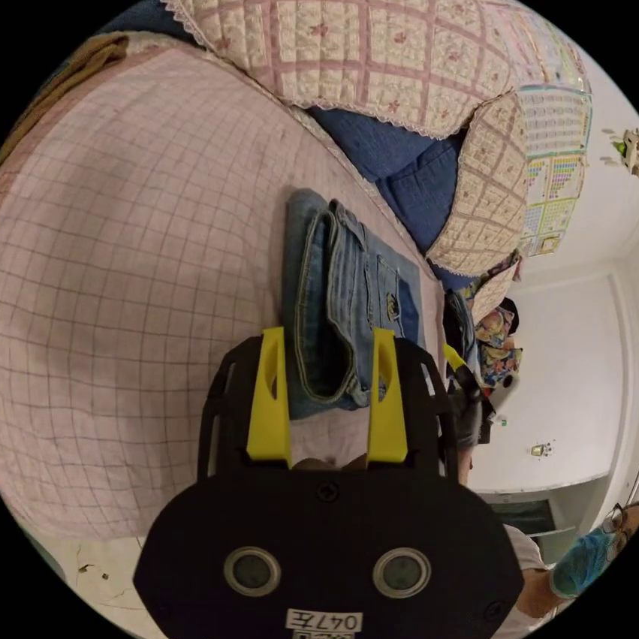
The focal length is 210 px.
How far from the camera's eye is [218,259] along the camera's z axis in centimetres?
17.4

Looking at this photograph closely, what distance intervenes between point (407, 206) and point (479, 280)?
1.09 meters

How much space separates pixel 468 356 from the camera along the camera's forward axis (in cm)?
84.8

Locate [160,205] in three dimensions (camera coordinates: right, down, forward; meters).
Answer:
(-0.135, -0.097, 0.135)

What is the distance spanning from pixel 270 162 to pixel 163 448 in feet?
1.08

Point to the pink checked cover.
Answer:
(118,263)

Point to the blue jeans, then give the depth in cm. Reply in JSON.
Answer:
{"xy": [343, 316], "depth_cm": 22.7}

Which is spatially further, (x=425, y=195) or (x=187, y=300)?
(x=425, y=195)

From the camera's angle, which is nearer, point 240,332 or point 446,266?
point 240,332

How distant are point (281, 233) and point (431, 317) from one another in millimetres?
685

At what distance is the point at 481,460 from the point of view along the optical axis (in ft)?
6.30

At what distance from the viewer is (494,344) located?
1883mm

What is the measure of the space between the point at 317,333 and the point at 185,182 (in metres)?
0.20

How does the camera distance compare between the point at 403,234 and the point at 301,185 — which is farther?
the point at 403,234

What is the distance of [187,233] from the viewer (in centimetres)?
15.3

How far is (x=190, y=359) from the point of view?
0.14 metres

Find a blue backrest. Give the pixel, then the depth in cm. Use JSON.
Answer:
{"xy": [387, 158], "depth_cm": 44.5}

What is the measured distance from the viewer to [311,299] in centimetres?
20.5

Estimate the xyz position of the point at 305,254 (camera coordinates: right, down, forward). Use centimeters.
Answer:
(-1.4, -6.6, 20.9)

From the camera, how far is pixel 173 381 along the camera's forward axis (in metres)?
0.13
